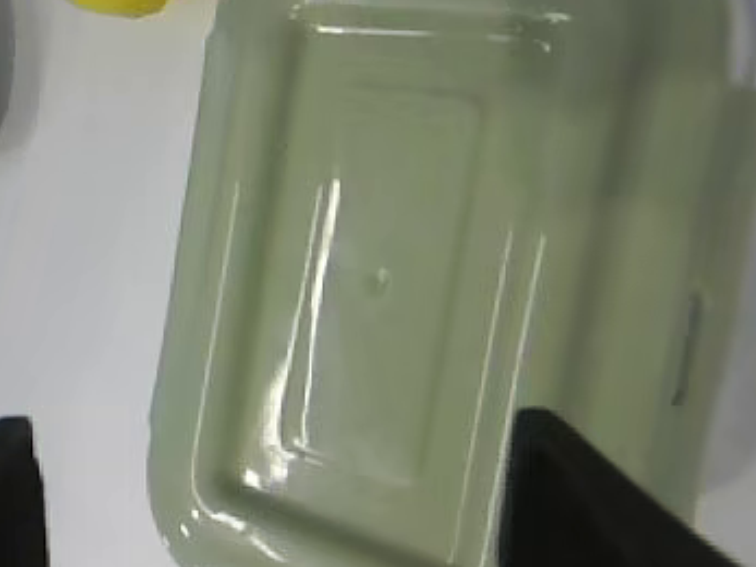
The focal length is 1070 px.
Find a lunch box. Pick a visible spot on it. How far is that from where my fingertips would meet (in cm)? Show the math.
Where the fingertips would meet: at (264, 485), depth ~ 12.1 cm
Lunch box: at (445, 291), depth ~ 19.2 cm
Forward = object depth - fingertip depth = 19.2 - 12.1 = 7.1 cm
Right of the fingertips ~ 3.2 cm
Down from the fingertips ~ -2.0 cm
Total distance = sqrt(forward**2 + right**2 + down**2) = sqrt(7.1**2 + 3.2**2 + (-2.0)**2) = 8.0 cm
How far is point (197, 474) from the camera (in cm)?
22.2
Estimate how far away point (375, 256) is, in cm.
20.1
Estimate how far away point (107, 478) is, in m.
0.317
